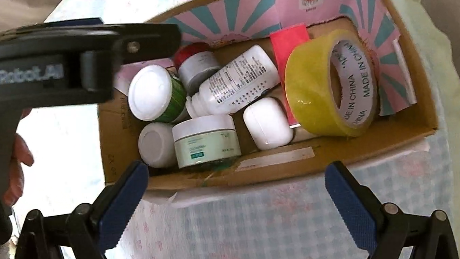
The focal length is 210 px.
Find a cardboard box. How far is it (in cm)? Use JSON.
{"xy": [405, 144], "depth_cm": 10.9}
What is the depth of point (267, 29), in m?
0.23
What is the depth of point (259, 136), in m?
0.22
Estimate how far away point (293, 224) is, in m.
0.20
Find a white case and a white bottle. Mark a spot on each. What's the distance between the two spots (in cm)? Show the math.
White case: at (267, 123), depth ≈ 21.7 cm
White bottle: at (238, 82), depth ≈ 21.6 cm
Offset across the image ≈ 5.2 cm
Depth offset = 21.7 - 21.6 = 0.1 cm
Straight-line distance = sqrt(offset across the image^2 + depth offset^2) = sqrt(5.2^2 + 0.1^2) = 5.2 cm
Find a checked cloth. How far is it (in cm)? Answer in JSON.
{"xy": [269, 239], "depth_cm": 20.7}
